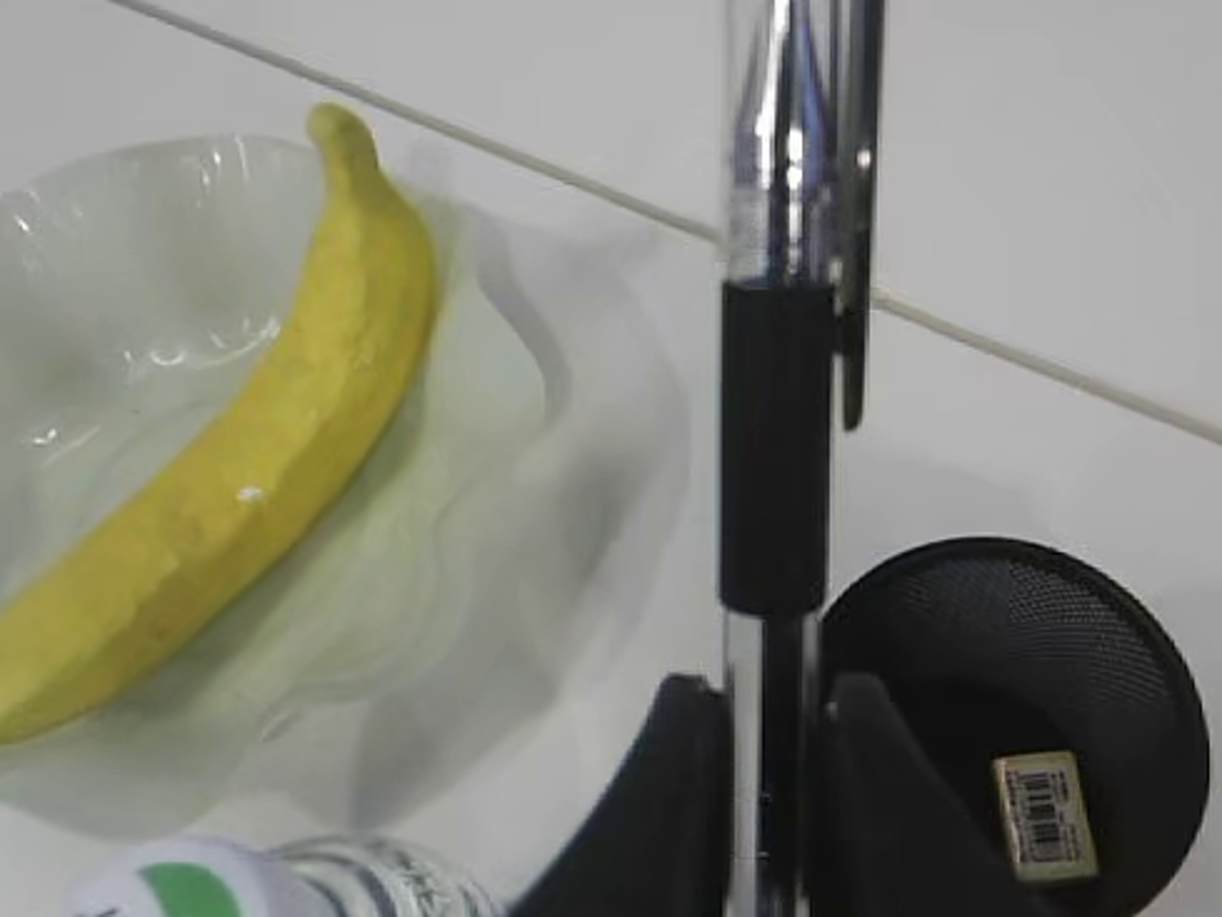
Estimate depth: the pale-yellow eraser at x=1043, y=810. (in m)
0.323 m.
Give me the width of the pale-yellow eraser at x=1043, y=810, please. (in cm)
2.2 cm.
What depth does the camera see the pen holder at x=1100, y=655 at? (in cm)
28.1 cm.
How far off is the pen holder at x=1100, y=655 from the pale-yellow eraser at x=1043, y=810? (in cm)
6.3 cm.
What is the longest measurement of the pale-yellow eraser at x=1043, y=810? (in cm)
3.4 cm.
